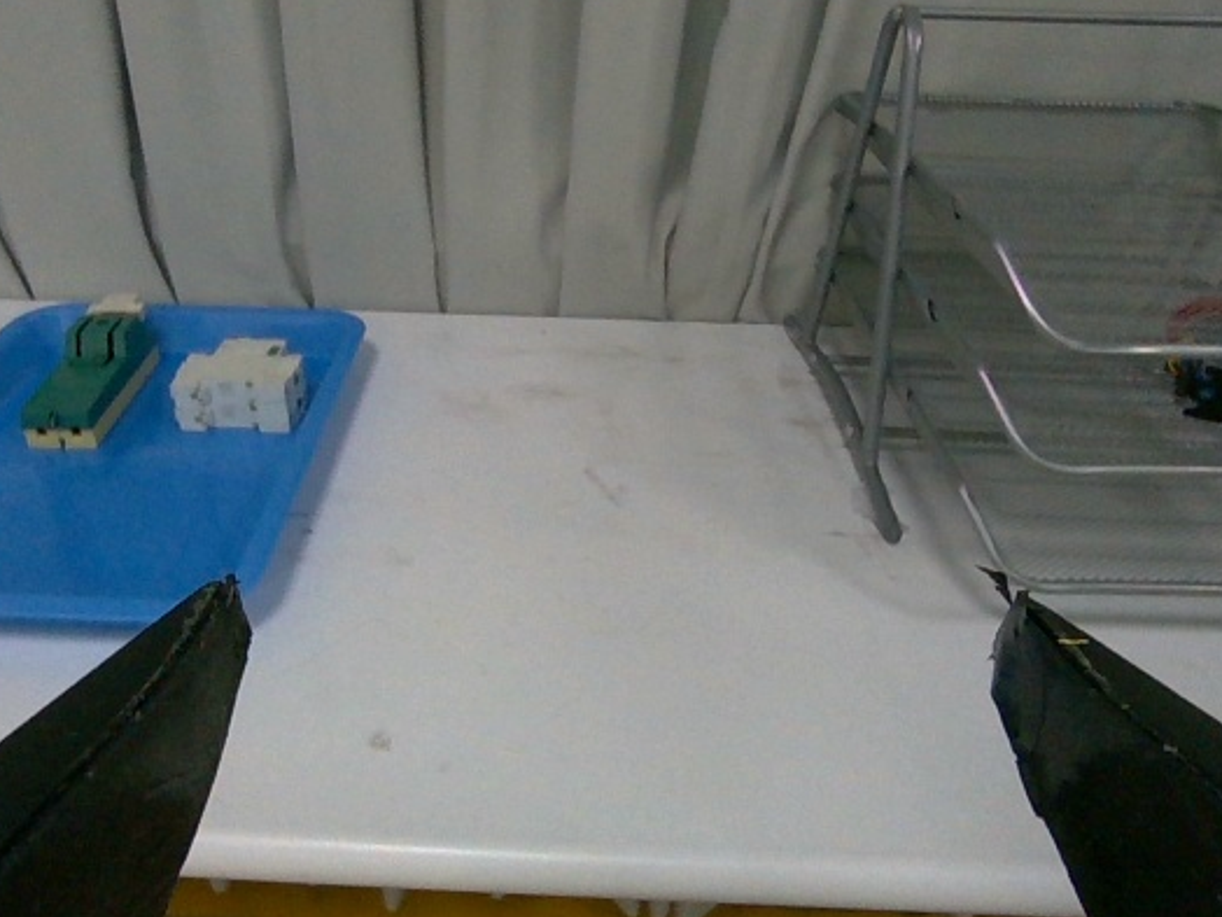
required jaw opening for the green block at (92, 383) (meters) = 0.056
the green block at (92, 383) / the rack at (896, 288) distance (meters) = 0.507
